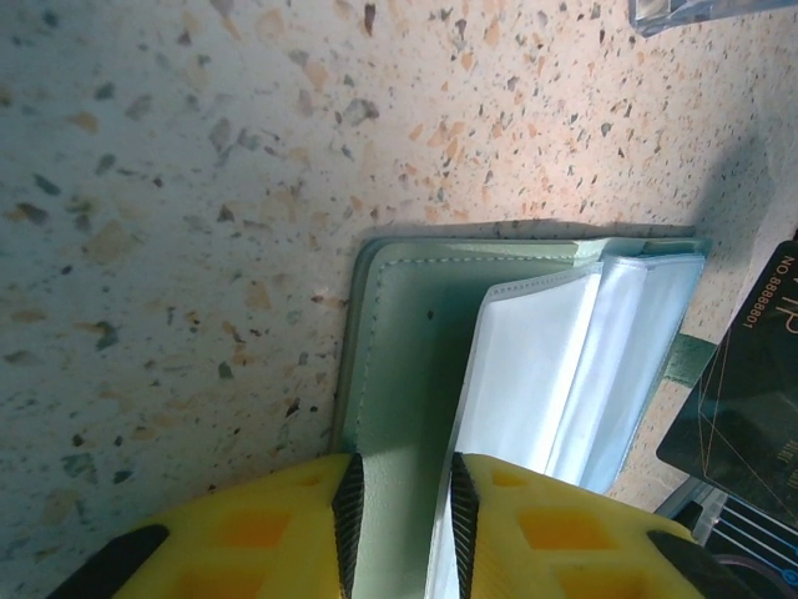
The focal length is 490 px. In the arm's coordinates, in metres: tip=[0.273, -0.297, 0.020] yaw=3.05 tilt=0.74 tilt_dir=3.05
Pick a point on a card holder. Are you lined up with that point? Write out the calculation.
Card holder: at (399, 337)
Spot straight below the gripper: (384, 459)
Offset right in the picture ≈ 0.006 m
Offset up in the picture ≈ 0.026 m
Picture right, in the arm's axes = (cos(yaw), sin(yaw)) = (cos(3.05), sin(3.05)) = (-0.996, 0.091)
Picture up, in the arm's axes = (-sin(yaw), cos(yaw)) = (-0.091, -0.996)
Move = offset right · picture right + offset up · picture up = 0.006 · (-0.996, 0.091) + 0.026 · (-0.091, -0.996) = (-0.008, -0.025) m
Goal = tip + move = (0.273, -0.297) + (-0.008, -0.025) = (0.265, -0.322) m
Distance to move = √((-0.008)² + (-0.025)²) = 0.026 m
Lined up (within 0.02 m)? 0.026 ≥ 0.02, so no
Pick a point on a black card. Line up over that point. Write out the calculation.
Black card: at (748, 387)
Spot straight below the gripper: (384, 459)
Offset right in the picture ≈ 0.125 m
Offset up in the picture ≈ -0.026 m (measured in the arm's xy plane; from this camera angle, the point appears above the landing spot)
Picture right, in the arm's axes = (cos(yaw), sin(yaw)) = (cos(3.05), sin(3.05)) = (-0.996, 0.091)
Picture up, in the arm's axes = (-sin(yaw), cos(yaw)) = (-0.091, -0.996)
Move = offset right · picture right + offset up · picture up = 0.125 · (-0.996, 0.091) + (-0.026) · (-0.091, -0.996) = (-0.122, 0.037) m
Goal = tip + move = (0.273, -0.297) + (-0.122, 0.037) = (0.151, -0.260) m
Distance to move = √((-0.122)² + 0.037²) = 0.127 m
Already lined up (within 0.02 m)? 0.127 ≥ 0.02, so no
